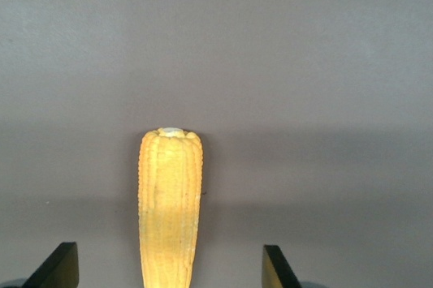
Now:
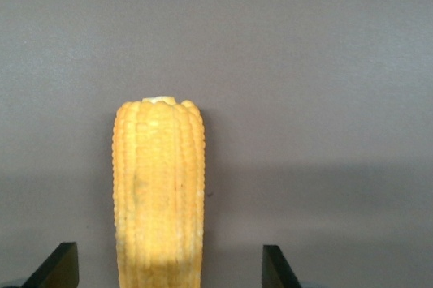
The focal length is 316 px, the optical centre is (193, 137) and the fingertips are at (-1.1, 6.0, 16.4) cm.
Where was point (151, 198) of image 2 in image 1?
[166, 201]
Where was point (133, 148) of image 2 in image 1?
[155, 168]
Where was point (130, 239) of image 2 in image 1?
[149, 226]
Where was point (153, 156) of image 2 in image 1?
[168, 175]
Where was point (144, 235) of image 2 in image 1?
[159, 224]
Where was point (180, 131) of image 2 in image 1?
[186, 159]
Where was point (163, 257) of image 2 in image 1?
[171, 238]
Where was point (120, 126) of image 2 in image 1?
[145, 152]
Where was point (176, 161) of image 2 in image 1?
[183, 178]
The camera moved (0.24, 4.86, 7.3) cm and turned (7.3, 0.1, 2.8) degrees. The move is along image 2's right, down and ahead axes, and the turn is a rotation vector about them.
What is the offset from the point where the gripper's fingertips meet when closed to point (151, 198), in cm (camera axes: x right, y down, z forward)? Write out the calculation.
Same point in image 1: (166, 201)
Lens distortion: small
With the camera's turn undone = (166, 201) rotated by (-7.3, -0.1, -2.8) degrees = (169, 246)
Disparity in y = 246 - 198 = 48 px
Pixels from centre = 246 - 137 = 109 px
Depth = (focal length · move down - pixels from centre · move ahead) / disparity = (316 · 4.86 - 109 · 7.3) / 48 = (1535.76 - 795.7) / 48 = 740.06 / 48 = 15.4 cm
Right of the camera = (x - centre x) · depth / focal length = (151 - 193) · 15.4 / 316 = -2.0 cm
Down from the camera = (y - centre y) · depth / focal length = (198 - 137) · 15.4 / 316 = 3.0 cm
From the fingertips = (right, down, depth) - fingertips = (-2.0, 3.0, 15.4) - (-1.1, 6.0, 16.4) = (-0.9, -3.0, -1.0) cm
Would closing now pinch that exact spot? no
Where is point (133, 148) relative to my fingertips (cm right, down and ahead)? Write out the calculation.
Same point in image 1: (155, 168)
Lens distortion: small
With the camera's turn undone = (155, 168) rotated by (-7.3, -0.1, -2.8) degrees = (156, 211)
Disparity in y = 211 - 148 = 63 px
Pixels from centre = 211 - 137 = 74 px
Depth = (focal length · move down - pixels from centre · move ahead) / disparity = (316 · 4.86 - 74 · 7.3) / 63 = (1535.76 - 540.2) / 63 = 995.56 / 63 = 15.8 cm
Right of the camera = (x - centre x) · depth / focal length = (133 - 193) · 15.8 / 316 = -3.0 cm
Down from the camera = (y - centre y) · depth / focal length = (148 - 137) · 15.8 / 316 = 0.6 cm
From the fingertips = (right, down, depth) - fingertips = (-3.0, 0.6, 15.8) - (-1.1, 6.0, 16.4) = (-1.9, -5.4, -0.6) cm
Would closing now pinch that exact spot? no
